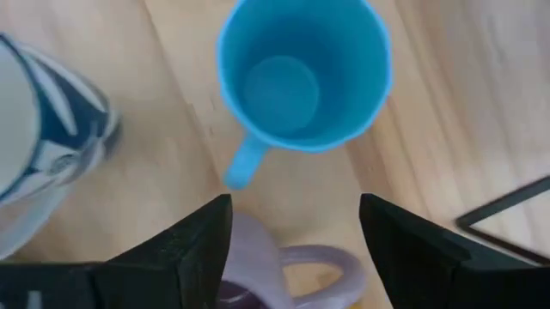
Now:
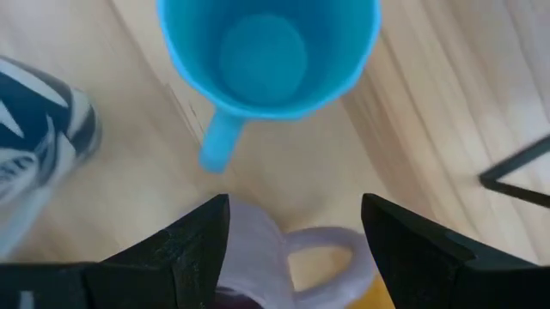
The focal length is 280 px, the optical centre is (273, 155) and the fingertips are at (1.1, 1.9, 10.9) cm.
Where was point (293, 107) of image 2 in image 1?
[311, 141]
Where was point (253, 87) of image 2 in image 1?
[269, 119]
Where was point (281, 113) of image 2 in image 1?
[301, 145]
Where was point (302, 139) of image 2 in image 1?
[306, 170]
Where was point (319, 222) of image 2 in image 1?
[312, 241]
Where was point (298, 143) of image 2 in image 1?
[302, 173]
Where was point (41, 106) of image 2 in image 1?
[89, 111]
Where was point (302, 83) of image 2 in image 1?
[313, 122]
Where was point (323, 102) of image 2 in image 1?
[342, 141]
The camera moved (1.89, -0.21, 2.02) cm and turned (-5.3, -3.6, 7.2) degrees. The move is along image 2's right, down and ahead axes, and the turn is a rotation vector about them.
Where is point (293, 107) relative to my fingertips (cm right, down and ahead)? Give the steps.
Same point in image 1: (311, 141)
Lens distortion: small
With the camera's turn undone = (311, 141) rotated by (5.3, 3.6, -7.2) degrees = (326, 109)
Parallax in x = 326 − 293 = 33 px
Pixels from centre = 326 − 273 = 53 px
Depth = (focal length × move right − pixels from centre × move ahead) ÷ parallax = (280 × 1.89 − 53 × 2.02) ÷ 33 = (529.2 − 107.06) ÷ 33 = 422.14 ÷ 33 = 12.8 cm
Right of the camera = (x − centre x) × depth ÷ focal length = (293 − 273) × 12.8 ÷ 280 = 0.9 cm
Down from the camera = (y − centre y) × depth ÷ focal length = (107 − 155) × 12.8 ÷ 280 = -2.2 cm
From the fingertips = (right, down, depth) − fingertips = (0.9, -2.2, 12.8) − (1.1, 1.9, 10.9) = (-0.2, -4.1, 1.9) cm
Would the fingertips close on that exact spot? no
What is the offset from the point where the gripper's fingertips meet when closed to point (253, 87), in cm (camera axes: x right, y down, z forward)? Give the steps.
Same point in image 1: (269, 119)
Lens distortion: small
With the camera's turn undone = (269, 119) rotated by (5.3, 3.6, -7.2) degrees = (280, 92)
Parallax in x = 280 − 253 = 27 px
Pixels from centre = 280 − 273 = 7 px
Depth = (focal length × move right − pixels from centre × move ahead) ÷ parallax = (280 × 1.89 − 7 × 2.02) ÷ 27 = (529.2 − 14.14) ÷ 27 = 515.06 ÷ 27 = 19.1 cm
Right of the camera = (x − centre x) × depth ÷ focal length = (253 − 273) × 19.1 ÷ 280 = -1.4 cm
Down from the camera = (y − centre y) × depth ÷ focal length = (87 − 155) × 19.1 ÷ 280 = -4.6 cm
From the fingertips = (right, down, depth) − fingertips = (-1.4, -4.6, 19.1) − (1.1, 1.9, 10.9) = (-2.5, -6.5, 8.2) cm
Would the fingertips close on that exact spot? no
